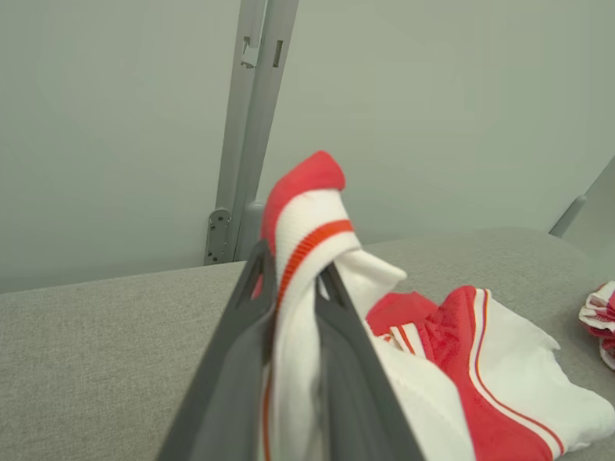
Give an estimate of the distance between the spot at (144, 47) and the spot at (487, 107). (Unit: inches)
Answer: 24 inches
Distance from camera to the spot at (23, 48): does it exceed 30 inches?
Answer: no
how about the spot at (45, 172), is it farther than 10 inches from the camera
Answer: yes
Identify whichever of the spot at (101, 190) and the spot at (584, 128) lies farther from the camera.
Answer: the spot at (584, 128)
Estimate how far from the lens the spot at (144, 47) is. (Unit: inches)
Answer: 17 inches
Estimate the camera's range to the spot at (285, 5). (Unit: inches)
Answer: 19 inches
